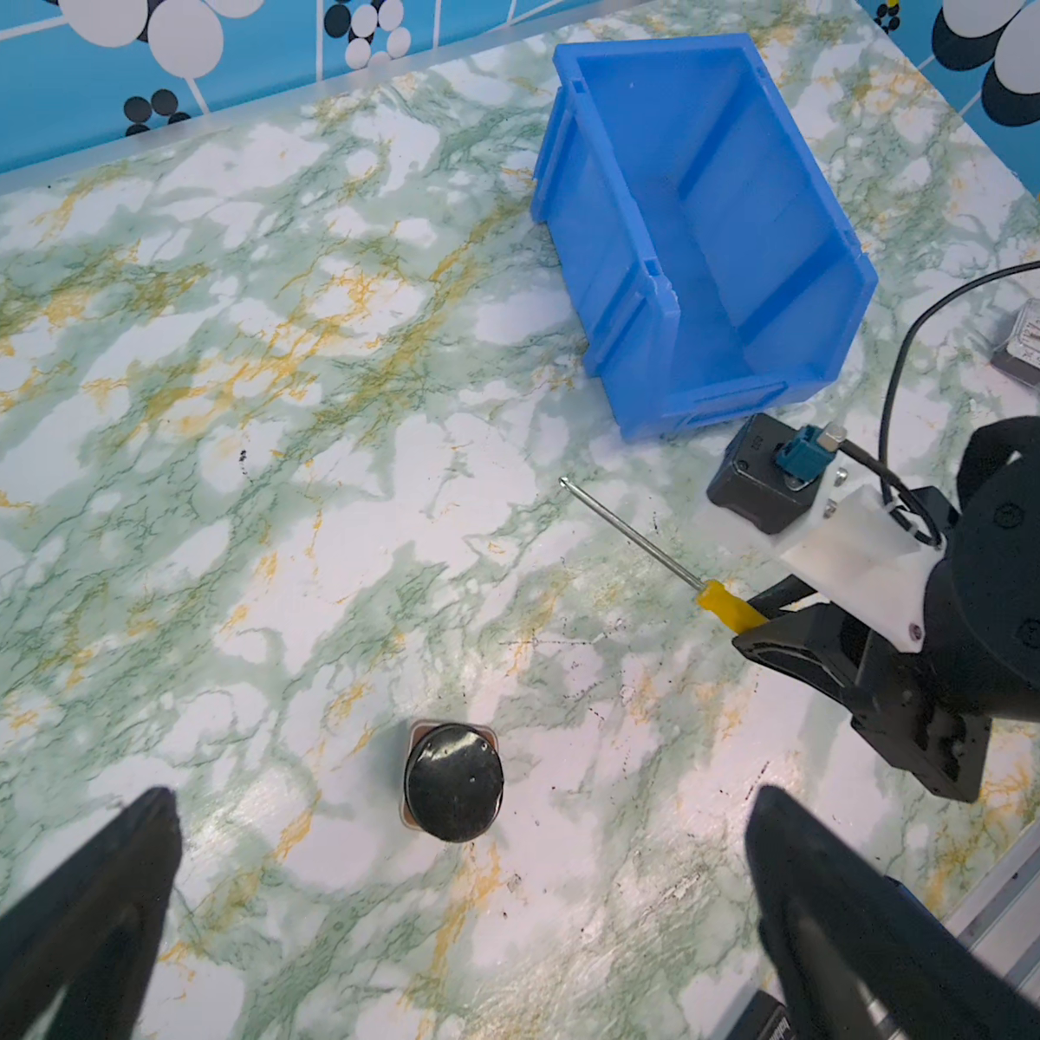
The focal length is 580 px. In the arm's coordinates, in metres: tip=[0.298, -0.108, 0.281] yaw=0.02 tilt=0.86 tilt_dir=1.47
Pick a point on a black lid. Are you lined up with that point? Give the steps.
Black lid: at (455, 774)
Going straight down, the gripper lands at: (379, 763)
Gap right in the image ≈ 0.028 m
Gap up in the image ≈ -0.002 m
Image right, in the arm's axes = (cos(yaw), sin(yaw)) = (cos(0.02), sin(0.02)) = (1.000, 0.020)
Image up, in the arm's axes = (-sin(yaw), cos(yaw)) = (-0.020, 1.000)
Move = gap right × image right + gap up × image up = 0.028 × (1.000, 0.020) + (-0.002) × (-0.020, 1.000) = (0.028, -0.001) m
Target = tip + move = (0.298, -0.108) + (0.028, -0.001) = (0.326, -0.109) m
Length of the move = √(0.028² + (-0.001)²) = 0.028 m
Lined up (within 0.02 m)? 0.028 ≥ 0.02, so no
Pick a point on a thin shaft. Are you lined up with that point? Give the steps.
Thin shaft: at (565, 482)
Going straight down, the gripper lands at: (379, 763)
Gap right in the image ≈ 0.125 m
Gap up in the image ≈ 0.173 m
Image right, in the arm's axes = (cos(yaw), sin(yaw)) = (cos(0.02), sin(0.02)) = (1.000, 0.020)
Image up, in the arm's axes = (-sin(yaw), cos(yaw)) = (-0.020, 1.000)
Move = gap right × image right + gap up × image up = 0.125 × (1.000, 0.020) + 0.173 × (-0.020, 1.000) = (0.122, 0.175) m
Target = tip + move = (0.298, -0.108) + (0.122, 0.175) = (0.420, 0.067) m
Length of the move = √(0.122² + 0.175²) = 0.213 m
Lined up (within 0.02 m)? 0.213 ≥ 0.02, so no
